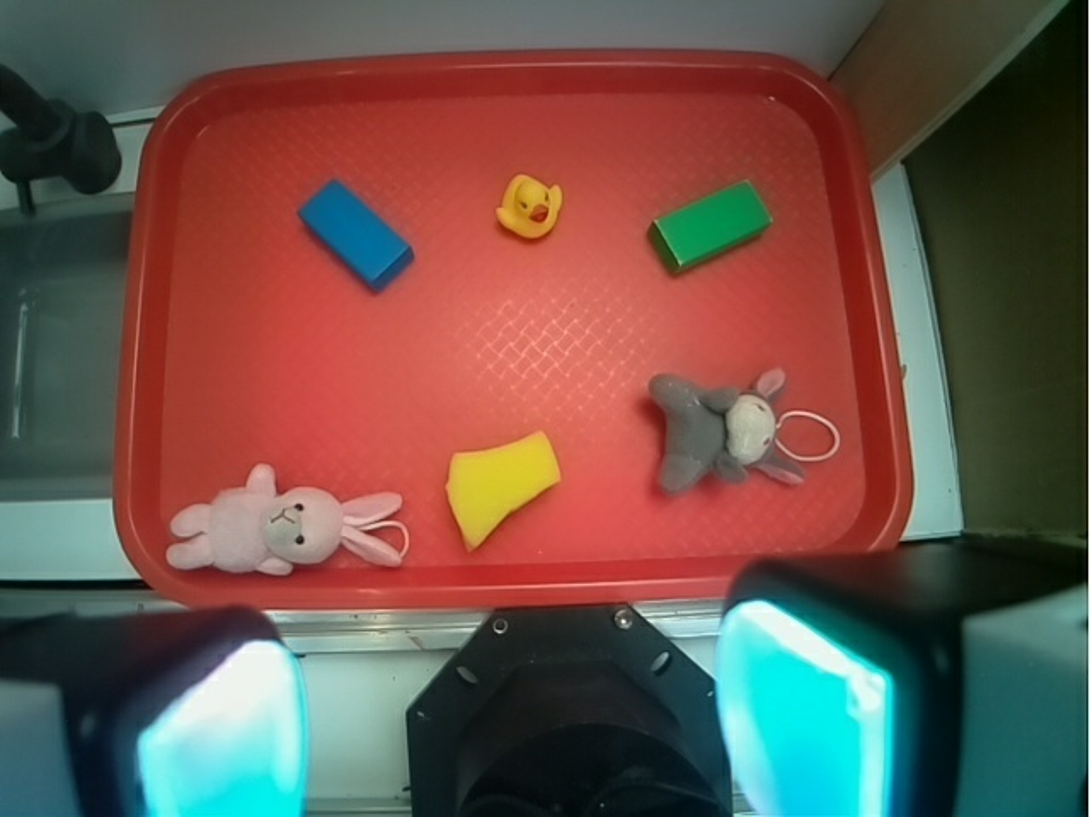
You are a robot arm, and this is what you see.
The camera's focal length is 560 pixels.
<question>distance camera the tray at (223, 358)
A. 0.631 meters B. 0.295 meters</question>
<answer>B. 0.295 meters</answer>
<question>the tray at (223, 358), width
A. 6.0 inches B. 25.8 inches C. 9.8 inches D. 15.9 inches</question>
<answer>D. 15.9 inches</answer>
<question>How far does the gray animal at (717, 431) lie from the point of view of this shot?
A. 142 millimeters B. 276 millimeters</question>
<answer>B. 276 millimeters</answer>
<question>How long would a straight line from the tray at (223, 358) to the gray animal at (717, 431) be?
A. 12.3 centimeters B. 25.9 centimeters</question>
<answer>B. 25.9 centimeters</answer>
